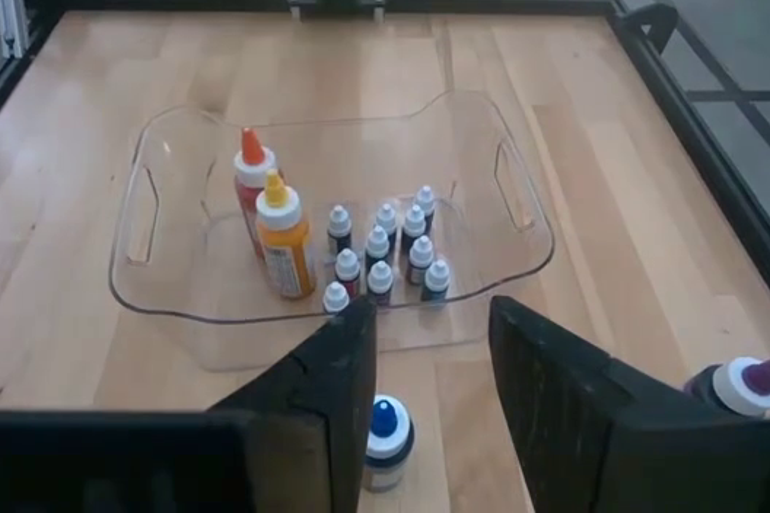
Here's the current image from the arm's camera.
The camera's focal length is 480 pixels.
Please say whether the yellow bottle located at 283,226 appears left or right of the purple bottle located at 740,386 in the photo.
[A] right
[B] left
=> B
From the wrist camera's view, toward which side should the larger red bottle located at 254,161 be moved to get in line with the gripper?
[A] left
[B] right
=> B
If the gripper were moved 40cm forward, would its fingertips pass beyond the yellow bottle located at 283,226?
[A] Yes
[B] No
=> A
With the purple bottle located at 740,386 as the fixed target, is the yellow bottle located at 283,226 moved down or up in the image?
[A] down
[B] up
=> A
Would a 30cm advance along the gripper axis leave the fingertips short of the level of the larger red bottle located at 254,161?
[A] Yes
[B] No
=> B
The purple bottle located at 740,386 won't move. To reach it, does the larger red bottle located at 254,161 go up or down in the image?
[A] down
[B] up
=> A
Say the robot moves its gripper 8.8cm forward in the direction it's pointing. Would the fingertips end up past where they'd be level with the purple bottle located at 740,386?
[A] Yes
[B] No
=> B
